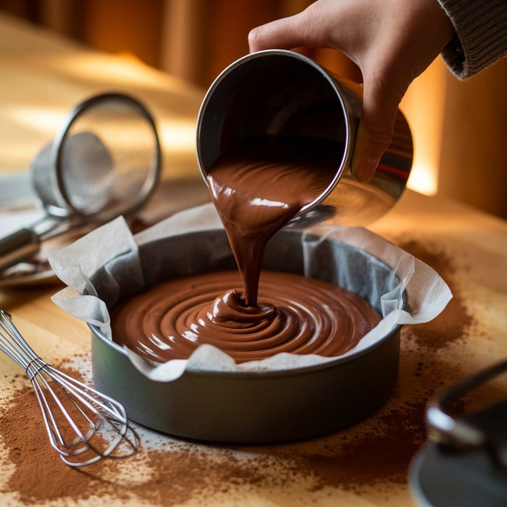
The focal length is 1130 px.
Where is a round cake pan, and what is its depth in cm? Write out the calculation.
Position in the image: (254, 389)
Opposite edges: (92, 364), (399, 346)
Span in pixels = √((399 - 92)² + (364 - 346)²) = 308 px
True span ≈ 18.4 cm
Depth = focal length × true span / span in pixels = 1130 × 18.4 / 308 = 67.5 cm
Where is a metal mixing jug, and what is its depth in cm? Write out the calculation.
Position in the image: (300, 115)
Opposite edges: (218, 77), (402, 191)
Span in pixels = √((402 - 218)² + (191 - 77)²) = 216 px
True span ≈ 14.8 cm
Depth = focal length × true span / span in pixels = 1130 × 14.8 / 216 = 77.4 cm
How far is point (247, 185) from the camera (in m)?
0.74
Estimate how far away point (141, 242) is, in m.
0.84
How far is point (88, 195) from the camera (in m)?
0.99
